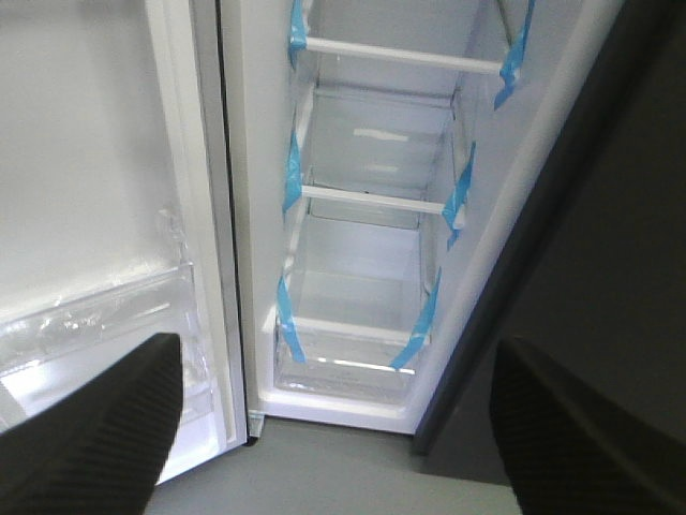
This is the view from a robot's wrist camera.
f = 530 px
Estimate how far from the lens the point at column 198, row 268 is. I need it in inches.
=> Roughly 24.8 inches from the viewpoint.
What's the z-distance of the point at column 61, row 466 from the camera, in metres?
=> 0.069 metres or so.
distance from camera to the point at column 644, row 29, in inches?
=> About 18.4 inches from the camera.
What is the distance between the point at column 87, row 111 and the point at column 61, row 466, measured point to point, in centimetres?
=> About 47.8 centimetres apart.
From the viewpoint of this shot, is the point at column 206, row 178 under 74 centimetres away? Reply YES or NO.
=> YES
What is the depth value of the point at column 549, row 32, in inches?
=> About 23.7 inches from the camera.
